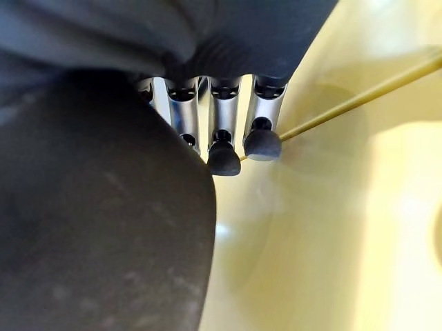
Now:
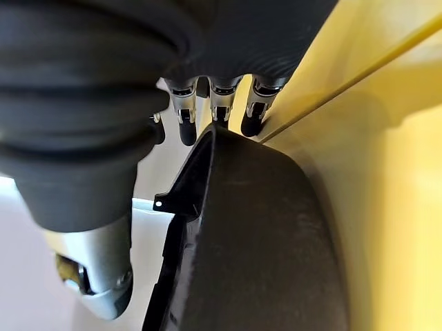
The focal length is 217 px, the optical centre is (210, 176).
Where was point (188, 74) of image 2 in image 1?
on the gripper
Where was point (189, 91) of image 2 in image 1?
on the gripper
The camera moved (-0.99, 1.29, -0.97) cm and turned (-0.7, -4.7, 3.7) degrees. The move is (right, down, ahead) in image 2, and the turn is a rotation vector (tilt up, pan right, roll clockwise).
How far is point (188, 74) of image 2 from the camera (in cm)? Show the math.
Same point in image 1: it moves with the camera, so can't triangulate
Depth by eye ≈ 8.8 cm
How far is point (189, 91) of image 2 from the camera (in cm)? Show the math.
Same point in image 1: it moves with the camera, so can't triangulate
Depth by eye ≈ 11.2 cm
